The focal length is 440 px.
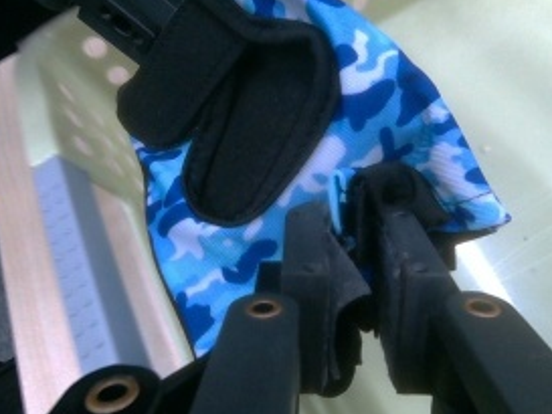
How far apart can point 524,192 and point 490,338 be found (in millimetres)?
141

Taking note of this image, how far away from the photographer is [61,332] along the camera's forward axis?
0.694 feet

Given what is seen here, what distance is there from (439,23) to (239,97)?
15.6 centimetres

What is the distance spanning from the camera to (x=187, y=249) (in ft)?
0.42

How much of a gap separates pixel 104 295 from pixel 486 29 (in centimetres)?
21.2

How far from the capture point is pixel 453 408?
0.06m

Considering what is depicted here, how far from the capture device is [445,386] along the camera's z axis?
0.07 m

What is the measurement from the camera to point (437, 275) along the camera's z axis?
6.8 cm

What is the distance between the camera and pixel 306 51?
0.10 metres

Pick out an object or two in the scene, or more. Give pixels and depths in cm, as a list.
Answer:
- grey label plate (73,269): 12.1 cm
- blue fabric (383,108): 9.8 cm

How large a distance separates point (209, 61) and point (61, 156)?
6.4 cm

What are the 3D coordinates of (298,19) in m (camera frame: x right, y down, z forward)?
(0.005, -0.044, 0.102)

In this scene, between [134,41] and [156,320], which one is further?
[156,320]

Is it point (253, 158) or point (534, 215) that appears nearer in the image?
point (253, 158)

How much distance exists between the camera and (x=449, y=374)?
0.07 meters

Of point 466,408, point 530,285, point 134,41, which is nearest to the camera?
point 466,408

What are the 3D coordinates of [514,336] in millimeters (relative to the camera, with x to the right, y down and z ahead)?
(33, 18, 58)

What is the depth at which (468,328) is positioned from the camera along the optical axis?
2.39 inches
